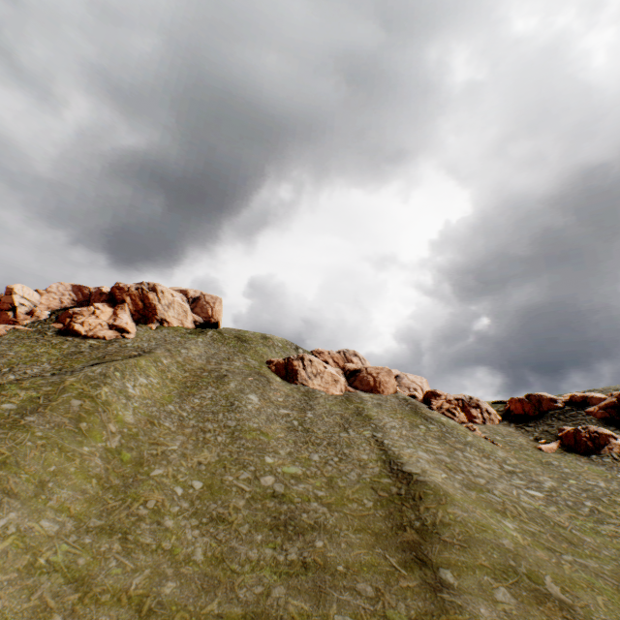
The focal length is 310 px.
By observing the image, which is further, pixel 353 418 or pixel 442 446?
pixel 353 418

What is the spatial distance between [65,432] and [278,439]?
62.7 feet

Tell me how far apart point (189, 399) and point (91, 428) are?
43.8ft

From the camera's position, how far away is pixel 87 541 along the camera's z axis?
57.7 ft

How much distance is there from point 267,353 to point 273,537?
52683 mm

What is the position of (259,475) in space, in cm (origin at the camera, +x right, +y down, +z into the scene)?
(-444, 1443, 2708)

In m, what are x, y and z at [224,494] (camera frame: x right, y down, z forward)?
(-6.66, 14.33, 24.08)

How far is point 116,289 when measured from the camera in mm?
69438

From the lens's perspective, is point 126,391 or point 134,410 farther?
point 126,391

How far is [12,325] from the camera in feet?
188

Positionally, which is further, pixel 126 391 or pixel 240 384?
pixel 240 384

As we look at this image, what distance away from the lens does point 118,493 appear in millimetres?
21906

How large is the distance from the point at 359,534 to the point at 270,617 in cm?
779

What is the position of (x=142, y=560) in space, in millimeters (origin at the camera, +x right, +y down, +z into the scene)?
(-9358, 14023, 17359)

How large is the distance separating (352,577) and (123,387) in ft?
97.8

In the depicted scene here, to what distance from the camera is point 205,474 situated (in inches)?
1038

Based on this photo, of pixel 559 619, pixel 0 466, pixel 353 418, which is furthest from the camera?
pixel 353 418

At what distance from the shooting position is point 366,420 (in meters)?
41.1

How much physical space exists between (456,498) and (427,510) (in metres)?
3.24

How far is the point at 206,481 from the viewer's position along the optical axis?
25.3 metres

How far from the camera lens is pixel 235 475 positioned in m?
26.7

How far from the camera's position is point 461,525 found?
20922 mm

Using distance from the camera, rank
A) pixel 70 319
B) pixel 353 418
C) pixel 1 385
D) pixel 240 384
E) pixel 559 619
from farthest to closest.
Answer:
pixel 70 319
pixel 240 384
pixel 353 418
pixel 1 385
pixel 559 619
